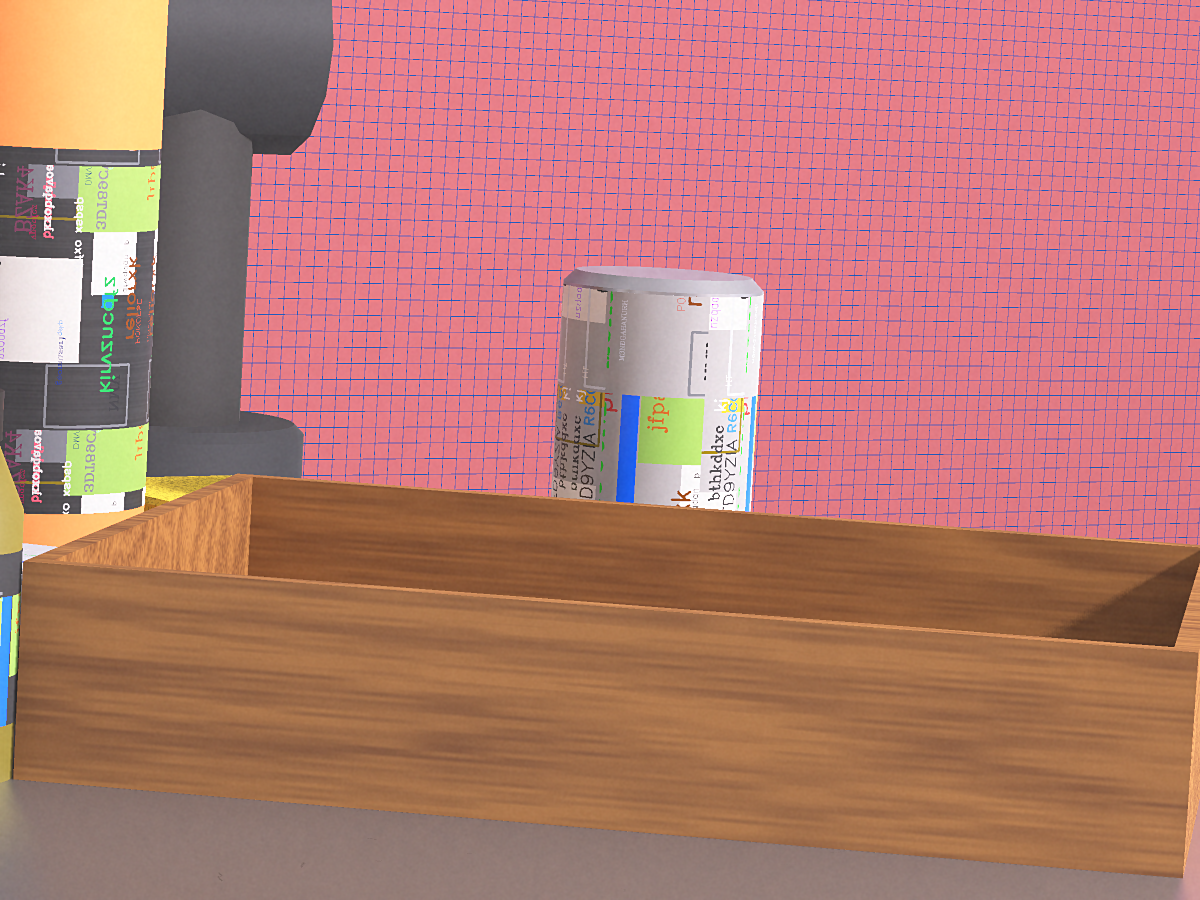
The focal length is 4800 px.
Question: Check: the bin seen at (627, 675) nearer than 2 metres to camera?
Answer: yes

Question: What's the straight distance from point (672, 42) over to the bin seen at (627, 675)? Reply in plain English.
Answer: About 3.31 metres apart.

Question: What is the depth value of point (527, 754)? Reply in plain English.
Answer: Looks like 1.24 metres.

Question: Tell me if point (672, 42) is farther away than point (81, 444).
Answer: yes

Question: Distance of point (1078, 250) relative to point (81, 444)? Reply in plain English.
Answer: It's about 3.36 metres.

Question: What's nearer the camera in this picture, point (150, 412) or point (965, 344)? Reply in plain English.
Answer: Closer: point (150, 412)

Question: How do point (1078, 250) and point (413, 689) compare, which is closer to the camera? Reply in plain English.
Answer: Point (413, 689) is closer to the camera.

